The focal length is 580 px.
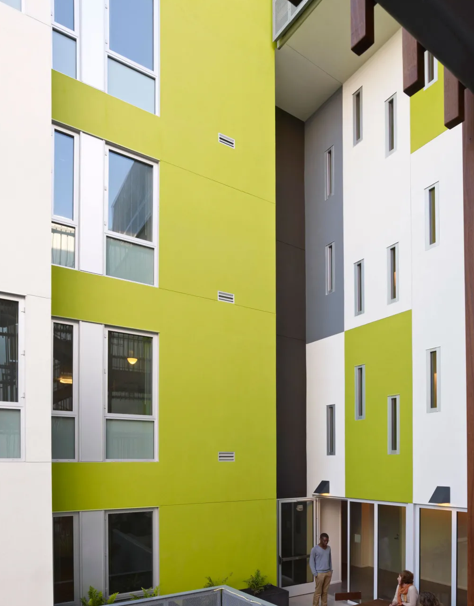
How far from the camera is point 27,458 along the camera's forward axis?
627cm

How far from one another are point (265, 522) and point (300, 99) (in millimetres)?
8608

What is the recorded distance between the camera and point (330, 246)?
465 inches

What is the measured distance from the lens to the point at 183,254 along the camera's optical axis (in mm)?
9124

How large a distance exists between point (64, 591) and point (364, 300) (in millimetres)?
6775

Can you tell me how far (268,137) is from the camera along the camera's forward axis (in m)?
10.7

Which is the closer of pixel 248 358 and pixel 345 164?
pixel 248 358

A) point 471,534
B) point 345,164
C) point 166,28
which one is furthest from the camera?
point 345,164

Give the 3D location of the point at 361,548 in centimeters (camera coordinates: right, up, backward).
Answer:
(232, -461, -1041)

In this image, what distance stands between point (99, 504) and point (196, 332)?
290cm

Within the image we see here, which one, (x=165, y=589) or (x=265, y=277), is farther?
(x=265, y=277)

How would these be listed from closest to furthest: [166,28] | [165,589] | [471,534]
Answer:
[471,534], [165,589], [166,28]

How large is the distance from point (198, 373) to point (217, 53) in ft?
17.5

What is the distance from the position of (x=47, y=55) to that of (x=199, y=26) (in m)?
3.47

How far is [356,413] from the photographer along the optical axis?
1047cm

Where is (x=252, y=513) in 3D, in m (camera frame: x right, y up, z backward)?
(0.25, -3.40, -9.14)

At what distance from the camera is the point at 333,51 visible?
11.2 metres

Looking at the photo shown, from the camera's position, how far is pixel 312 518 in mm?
11244

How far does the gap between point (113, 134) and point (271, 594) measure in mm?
7228

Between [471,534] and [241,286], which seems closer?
[471,534]

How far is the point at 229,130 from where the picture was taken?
1005cm

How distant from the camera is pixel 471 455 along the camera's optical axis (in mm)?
1445

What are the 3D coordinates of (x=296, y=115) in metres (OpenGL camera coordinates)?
(1.32, 4.11, -13.08)
